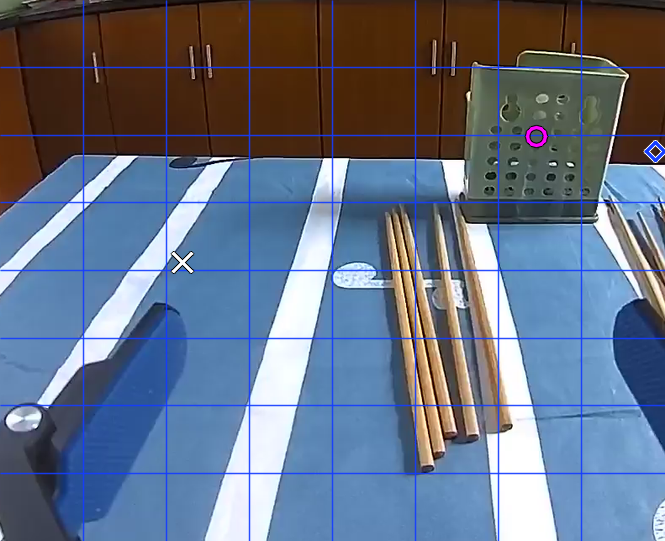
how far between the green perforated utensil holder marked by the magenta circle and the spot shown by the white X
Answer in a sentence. The segment joining the green perforated utensil holder marked by the magenta circle and the spot shown by the white X has a length of 315 mm.
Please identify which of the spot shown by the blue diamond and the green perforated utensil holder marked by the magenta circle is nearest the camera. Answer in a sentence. Between the spot shown by the blue diamond and the green perforated utensil holder marked by the magenta circle, the one closer to the camera is the green perforated utensil holder marked by the magenta circle.
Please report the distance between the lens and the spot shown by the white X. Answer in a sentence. The spot shown by the white X is at a depth of 418 mm.
